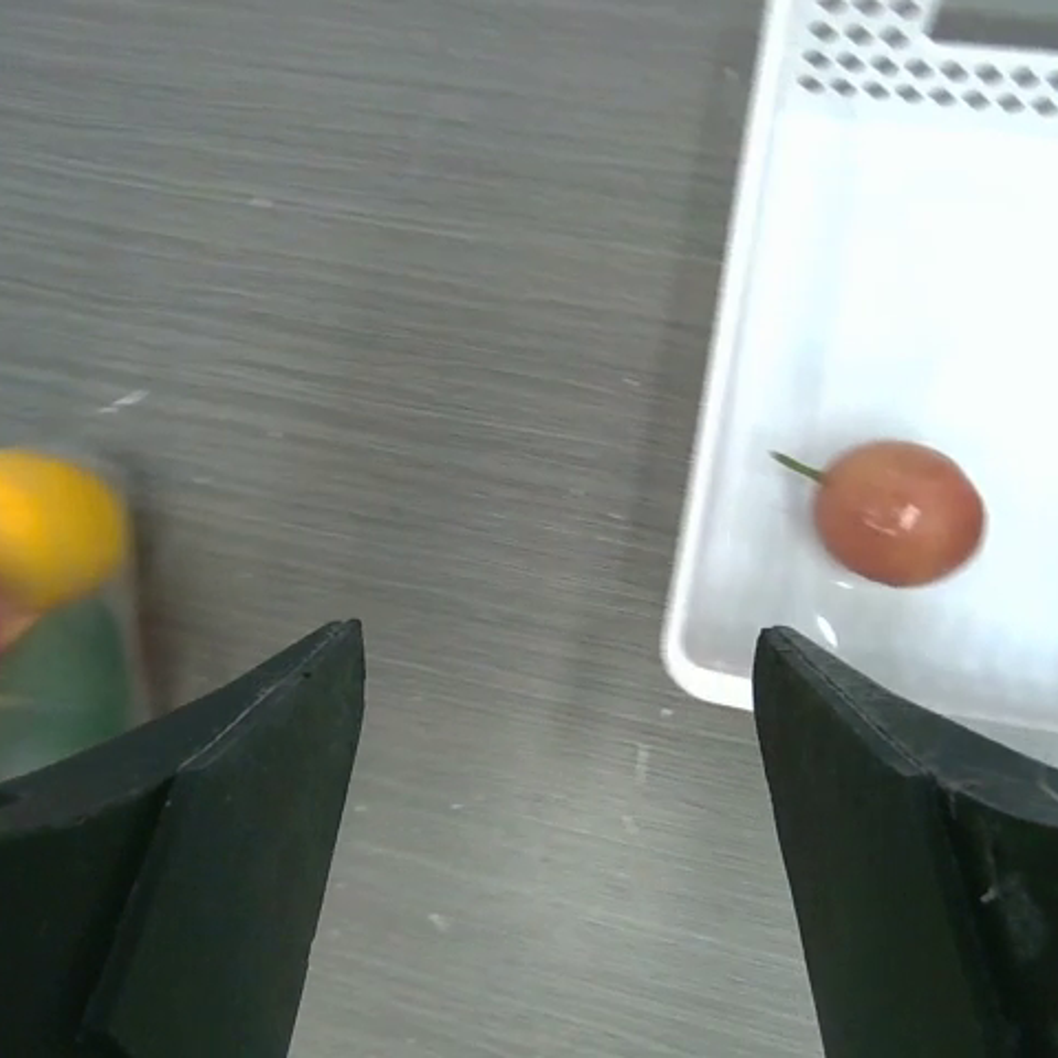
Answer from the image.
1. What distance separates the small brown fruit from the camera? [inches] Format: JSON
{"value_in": 13.0}
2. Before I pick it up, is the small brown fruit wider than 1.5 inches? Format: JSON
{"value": true}
